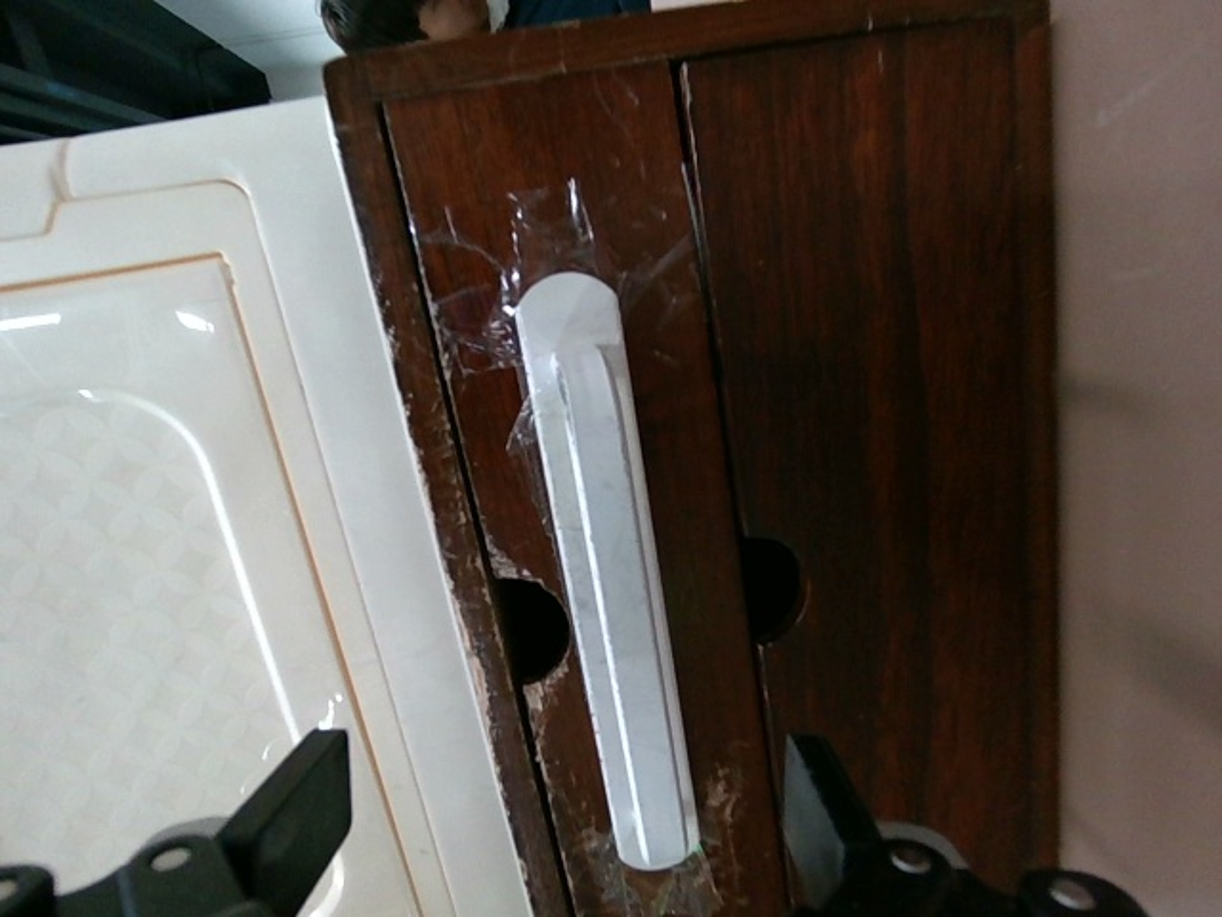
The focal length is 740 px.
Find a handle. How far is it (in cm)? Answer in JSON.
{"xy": [569, 333], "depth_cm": 21.2}
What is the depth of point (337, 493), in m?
0.23
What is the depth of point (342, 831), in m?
0.14
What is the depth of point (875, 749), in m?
0.27
